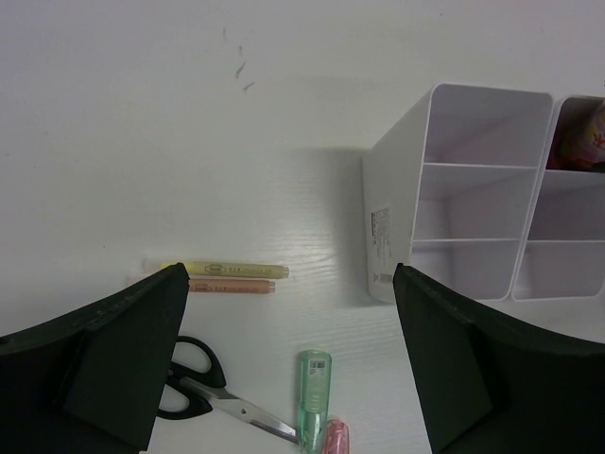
(1) If grasping right here misses the yellow highlighter at x=196, y=269, should the retry be further to the right or left in the camera view?
a) right
b) left
Solution: b)
(2) If you read the image row by row starting at the bottom edge, which of the yellow highlighter at x=196, y=269 or the black-handled scissors at x=202, y=388 comes up first?
a) the black-handled scissors
b) the yellow highlighter
Solution: a)
(3) Say someone nudges the yellow highlighter at x=196, y=269 straight away from the middle of the picture. Would it slide left or right?
a) right
b) left
Solution: b)
